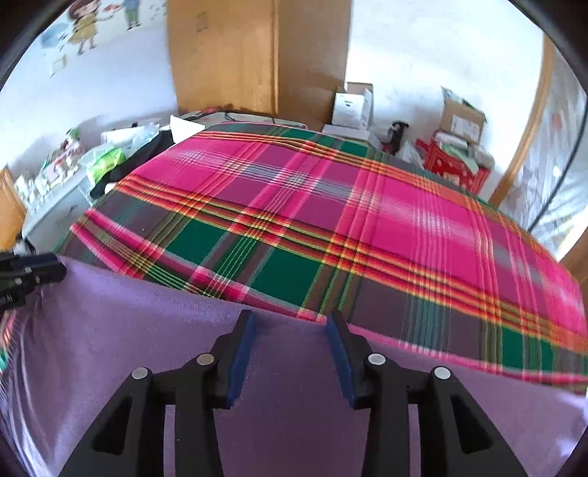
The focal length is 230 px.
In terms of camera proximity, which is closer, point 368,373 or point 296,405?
point 368,373

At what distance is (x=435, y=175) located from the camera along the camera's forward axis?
238mm

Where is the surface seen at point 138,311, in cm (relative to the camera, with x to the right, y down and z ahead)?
(-10.0, 3.5, 11.9)

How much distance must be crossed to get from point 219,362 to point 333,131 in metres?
1.12

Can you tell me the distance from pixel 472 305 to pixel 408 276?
6.2 centimetres

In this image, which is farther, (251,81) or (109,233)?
(251,81)

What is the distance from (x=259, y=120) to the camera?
2.077 ft

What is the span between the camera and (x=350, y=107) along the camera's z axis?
2.941 ft

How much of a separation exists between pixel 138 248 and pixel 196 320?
0.09 m

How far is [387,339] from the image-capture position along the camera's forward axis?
120 mm

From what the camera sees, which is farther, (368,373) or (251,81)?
(251,81)

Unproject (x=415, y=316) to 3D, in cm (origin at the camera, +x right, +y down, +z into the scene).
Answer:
(8.1, 3.9, 12.8)

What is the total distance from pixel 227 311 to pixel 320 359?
58 millimetres

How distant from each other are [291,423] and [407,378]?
61 mm

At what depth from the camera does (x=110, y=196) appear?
0.654 ft

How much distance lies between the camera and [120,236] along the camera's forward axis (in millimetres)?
164

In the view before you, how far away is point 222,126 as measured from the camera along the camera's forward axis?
1.019ft

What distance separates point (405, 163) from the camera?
0.25m

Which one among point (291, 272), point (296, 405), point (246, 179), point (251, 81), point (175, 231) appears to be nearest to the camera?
point (296, 405)

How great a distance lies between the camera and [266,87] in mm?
646

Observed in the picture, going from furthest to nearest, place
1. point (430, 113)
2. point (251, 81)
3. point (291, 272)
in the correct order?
point (430, 113), point (251, 81), point (291, 272)

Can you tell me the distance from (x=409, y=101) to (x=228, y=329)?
119.3 centimetres

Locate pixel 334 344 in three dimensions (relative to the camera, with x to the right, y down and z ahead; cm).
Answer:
(1.9, 3.9, 9.4)
